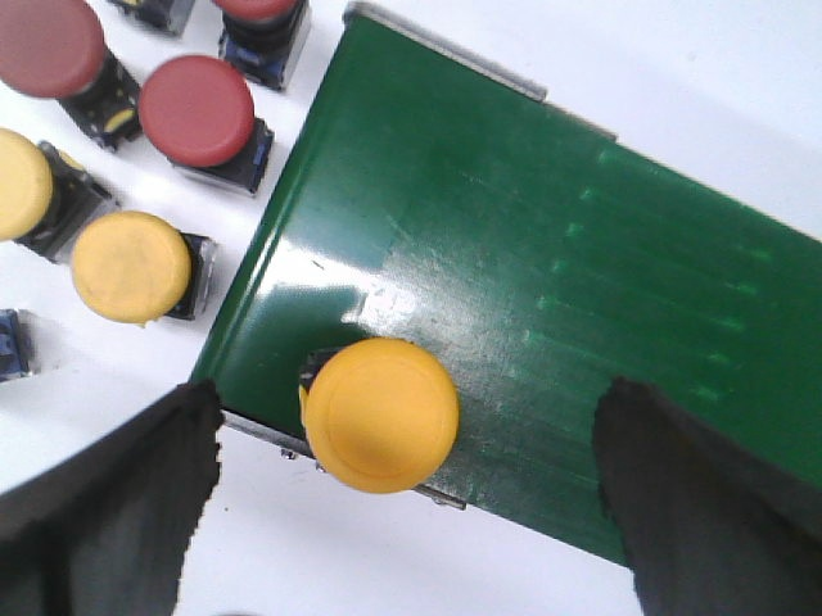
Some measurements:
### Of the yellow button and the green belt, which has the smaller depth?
The yellow button.

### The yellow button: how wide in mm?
45 mm.

